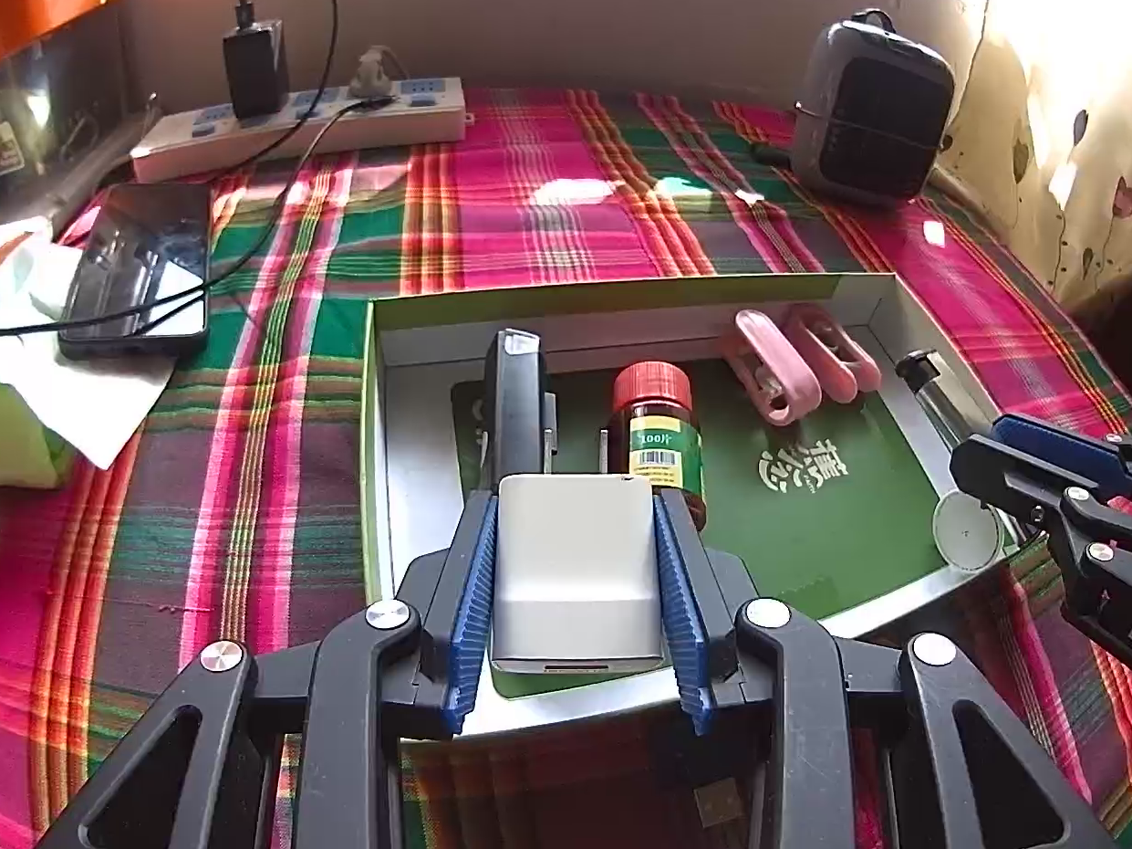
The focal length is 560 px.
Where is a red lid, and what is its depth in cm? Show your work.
Pixel: (645, 381)
Edges: (614, 384), (690, 385)
Size in the image = sqrt((690 - 614)^2 + (385 - 384)^2) = 76 px
True size: about 2.6 cm
Depth = focal length * true size / size in the image = 560 * 2.6 / 76 = 19.2 cm
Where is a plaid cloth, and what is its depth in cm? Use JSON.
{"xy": [264, 426], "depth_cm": 18.9}
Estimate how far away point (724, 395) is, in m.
0.22
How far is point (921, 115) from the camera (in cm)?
31.7
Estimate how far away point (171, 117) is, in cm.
33.6
